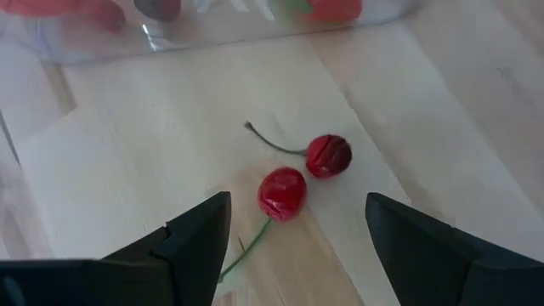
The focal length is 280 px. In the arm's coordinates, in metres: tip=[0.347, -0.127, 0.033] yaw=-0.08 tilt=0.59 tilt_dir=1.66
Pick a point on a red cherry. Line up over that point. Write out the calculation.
Red cherry: pixel (282, 189)
Going straight down, the gripper lands at: (300, 205)
Gap right in the picture: about -0.008 m
Gap up in the picture: about 0.006 m
Picture right, in the arm's axes = (cos(yaw), sin(yaw)) = (cos(-0.08), sin(-0.08)) = (0.997, -0.080)
Picture up, in the arm's axes = (-sin(yaw), cos(yaw)) = (0.080, 0.997)
Move = gap right * picture right + gap up * picture up = -0.008 * (0.997, -0.080) + 0.006 * (0.080, 0.997) = (-0.007, 0.007) m
New position = tip + move = (0.347, -0.127) + (-0.007, 0.007) = (0.340, -0.120) m
Distance to move = sqrt((-0.007)^2 + 0.007^2) = 0.010 m
Lined up already (within 0.02 m)? 0.010 < 0.02, so yes
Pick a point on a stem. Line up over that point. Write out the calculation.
Stem: pixel (257, 238)
Going straight down, the gripper lands at: (300, 205)
Gap right in the picture: about -0.022 m
Gap up in the picture: about -0.016 m
Picture right, in the arm's axes = (cos(yaw), sin(yaw)) = (cos(-0.08), sin(-0.08)) = (0.997, -0.080)
Picture up, in the arm's axes = (-sin(yaw), cos(yaw)) = (0.080, 0.997)
Move = gap right * picture right + gap up * picture up = -0.022 * (0.997, -0.080) + (-0.016) * (0.080, 0.997) = (-0.023, -0.014) m
New position = tip + move = (0.347, -0.127) + (-0.023, -0.014) = (0.324, -0.141) m
Distance to move = sqrt((-0.023)^2 + (-0.014)^2) = 0.027 m
Lined up already (within 0.02 m)? 0.027 >= 0.02, so no
